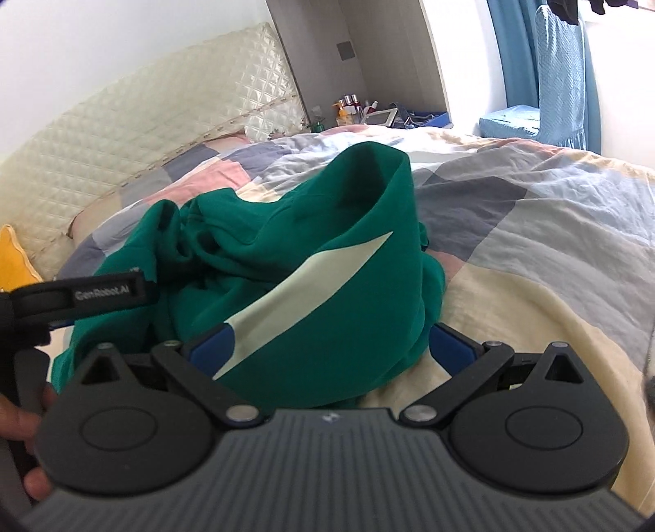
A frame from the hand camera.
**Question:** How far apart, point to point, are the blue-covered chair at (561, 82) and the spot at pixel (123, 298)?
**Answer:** 1374 millimetres

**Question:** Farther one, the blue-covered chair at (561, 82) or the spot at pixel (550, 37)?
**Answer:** the blue-covered chair at (561, 82)

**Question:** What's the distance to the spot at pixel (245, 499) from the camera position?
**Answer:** 34 millimetres

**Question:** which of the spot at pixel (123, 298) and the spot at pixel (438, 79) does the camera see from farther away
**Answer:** the spot at pixel (438, 79)

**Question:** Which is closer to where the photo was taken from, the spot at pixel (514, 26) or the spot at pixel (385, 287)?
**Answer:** the spot at pixel (385, 287)

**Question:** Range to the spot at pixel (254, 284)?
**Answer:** 229 millimetres

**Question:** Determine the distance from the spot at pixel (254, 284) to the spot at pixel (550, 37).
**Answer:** 1226 millimetres

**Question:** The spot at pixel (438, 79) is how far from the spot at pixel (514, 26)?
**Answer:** 827 millimetres

